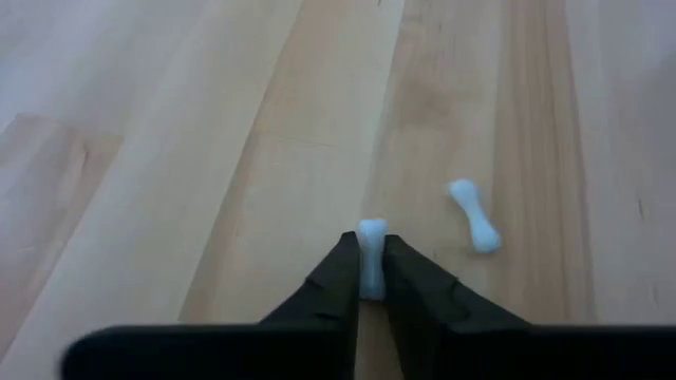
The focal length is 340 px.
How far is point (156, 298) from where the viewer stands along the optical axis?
3.59 inches

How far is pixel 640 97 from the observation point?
11.4 centimetres

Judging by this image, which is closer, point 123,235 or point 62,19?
point 123,235

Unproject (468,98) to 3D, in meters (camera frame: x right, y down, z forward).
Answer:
(0.042, -0.031, 0.113)

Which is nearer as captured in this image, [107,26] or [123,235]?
[123,235]

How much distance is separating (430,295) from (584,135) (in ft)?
0.271

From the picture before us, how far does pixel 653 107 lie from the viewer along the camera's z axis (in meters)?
0.113

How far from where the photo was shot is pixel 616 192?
103 millimetres

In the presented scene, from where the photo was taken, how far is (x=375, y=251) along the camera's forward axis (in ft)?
0.315

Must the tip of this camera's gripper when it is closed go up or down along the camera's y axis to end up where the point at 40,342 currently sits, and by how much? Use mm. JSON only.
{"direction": "down", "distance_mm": 19}

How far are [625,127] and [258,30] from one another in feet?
0.421

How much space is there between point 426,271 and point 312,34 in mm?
91

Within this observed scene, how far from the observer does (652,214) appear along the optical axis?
100mm

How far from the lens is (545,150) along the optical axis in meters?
0.107

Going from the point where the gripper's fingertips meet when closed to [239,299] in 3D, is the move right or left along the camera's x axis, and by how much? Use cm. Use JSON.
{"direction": "left", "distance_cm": 3.7}

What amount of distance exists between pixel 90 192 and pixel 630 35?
0.623 feet

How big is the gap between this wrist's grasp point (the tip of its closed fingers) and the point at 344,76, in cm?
6.0

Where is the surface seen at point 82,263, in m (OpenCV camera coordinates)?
(-0.071, 0.019, 0.094)

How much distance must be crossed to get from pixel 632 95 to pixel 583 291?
71 millimetres

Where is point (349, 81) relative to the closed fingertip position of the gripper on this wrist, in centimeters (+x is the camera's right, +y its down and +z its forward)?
(-0.7, -5.7, 0.5)

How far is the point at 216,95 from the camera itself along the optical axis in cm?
11.3

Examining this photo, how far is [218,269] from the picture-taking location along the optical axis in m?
0.094

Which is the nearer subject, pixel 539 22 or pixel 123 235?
pixel 123 235

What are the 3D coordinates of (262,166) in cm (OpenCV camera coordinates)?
(-2.4, -0.8, 10.4)

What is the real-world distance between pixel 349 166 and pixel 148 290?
0.216 ft
